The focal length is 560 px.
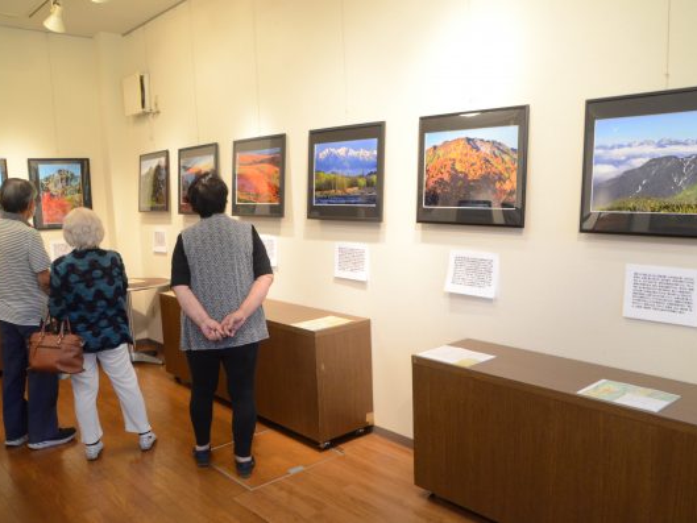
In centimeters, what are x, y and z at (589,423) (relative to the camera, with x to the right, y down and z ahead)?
(87, 59, 199)

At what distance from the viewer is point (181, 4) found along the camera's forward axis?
16.0ft

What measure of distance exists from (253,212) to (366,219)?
1.23 metres

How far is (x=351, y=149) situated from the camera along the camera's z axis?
340 centimetres

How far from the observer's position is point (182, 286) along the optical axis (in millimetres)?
2760

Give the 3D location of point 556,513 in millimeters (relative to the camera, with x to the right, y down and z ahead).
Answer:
(801, 968, 2119)

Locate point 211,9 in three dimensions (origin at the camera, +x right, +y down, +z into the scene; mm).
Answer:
(-1102, -2027, 4499)

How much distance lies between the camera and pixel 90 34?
5773 millimetres

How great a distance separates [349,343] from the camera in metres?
3.30

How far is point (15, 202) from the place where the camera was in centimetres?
323

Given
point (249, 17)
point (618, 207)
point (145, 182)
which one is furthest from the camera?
point (145, 182)

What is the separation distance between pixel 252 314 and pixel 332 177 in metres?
1.15

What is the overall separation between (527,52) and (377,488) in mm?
2228

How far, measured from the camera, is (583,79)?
233 centimetres

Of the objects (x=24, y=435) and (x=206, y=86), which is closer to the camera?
(x=24, y=435)

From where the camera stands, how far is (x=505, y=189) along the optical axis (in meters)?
2.63

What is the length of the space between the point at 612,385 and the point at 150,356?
14.3ft

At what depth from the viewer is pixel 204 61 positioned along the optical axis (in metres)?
4.68

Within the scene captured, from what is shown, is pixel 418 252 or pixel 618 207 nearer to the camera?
pixel 618 207

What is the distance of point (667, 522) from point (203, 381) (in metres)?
2.12

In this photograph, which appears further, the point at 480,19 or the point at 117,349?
the point at 117,349

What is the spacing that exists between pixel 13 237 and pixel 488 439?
2.78 metres

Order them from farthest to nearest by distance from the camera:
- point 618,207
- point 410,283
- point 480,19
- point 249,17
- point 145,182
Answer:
point 145,182 → point 249,17 → point 410,283 → point 480,19 → point 618,207
